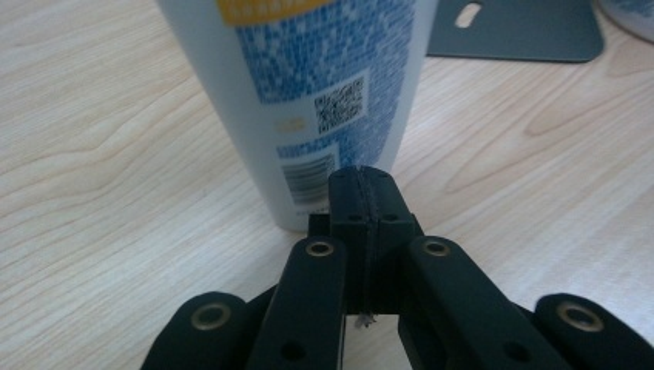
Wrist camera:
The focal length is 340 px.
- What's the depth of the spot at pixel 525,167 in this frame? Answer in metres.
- Somewhere near 0.142 m.
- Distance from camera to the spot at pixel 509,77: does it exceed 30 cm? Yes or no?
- no
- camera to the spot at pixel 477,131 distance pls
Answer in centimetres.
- Around 15.2 cm.
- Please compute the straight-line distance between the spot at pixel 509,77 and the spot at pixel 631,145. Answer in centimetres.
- 5.9 cm
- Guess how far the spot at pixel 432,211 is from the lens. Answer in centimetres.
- 13.6 cm from the camera.
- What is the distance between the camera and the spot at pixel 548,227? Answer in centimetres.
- I'd say 13.0 cm.
